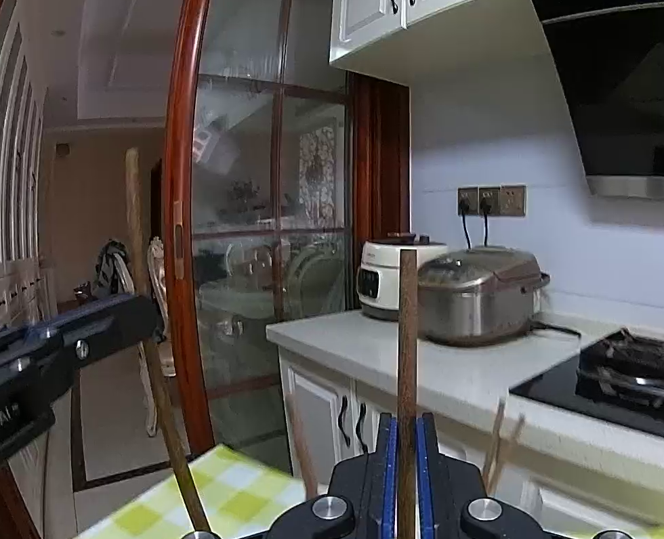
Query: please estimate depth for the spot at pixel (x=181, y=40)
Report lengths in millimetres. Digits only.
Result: 1117
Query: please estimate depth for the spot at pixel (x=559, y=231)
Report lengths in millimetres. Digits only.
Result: 1038
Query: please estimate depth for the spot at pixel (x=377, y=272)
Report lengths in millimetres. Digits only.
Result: 1189
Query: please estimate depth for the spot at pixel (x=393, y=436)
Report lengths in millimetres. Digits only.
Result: 105
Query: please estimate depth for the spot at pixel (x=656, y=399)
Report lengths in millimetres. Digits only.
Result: 508
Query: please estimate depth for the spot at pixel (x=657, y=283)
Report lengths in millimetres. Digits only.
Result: 800
